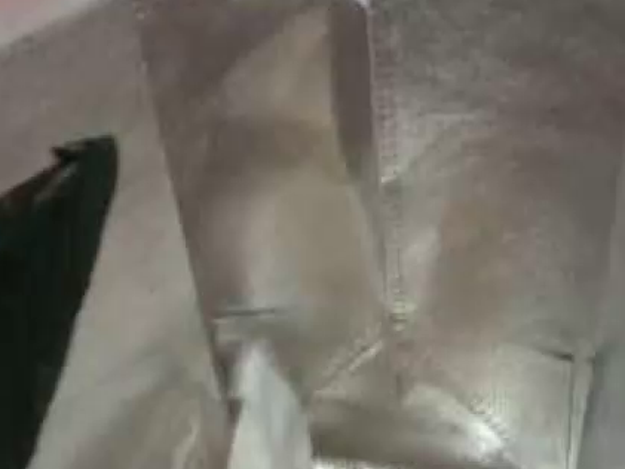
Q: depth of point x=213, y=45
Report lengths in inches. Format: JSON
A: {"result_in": 10.9}
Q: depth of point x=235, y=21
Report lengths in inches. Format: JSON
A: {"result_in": 10.7}
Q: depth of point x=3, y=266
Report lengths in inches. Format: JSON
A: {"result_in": 3.5}
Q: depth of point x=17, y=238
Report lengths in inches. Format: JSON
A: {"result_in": 3.6}
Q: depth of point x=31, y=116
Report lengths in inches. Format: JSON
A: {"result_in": 9.7}
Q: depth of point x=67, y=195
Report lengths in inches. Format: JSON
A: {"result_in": 4.2}
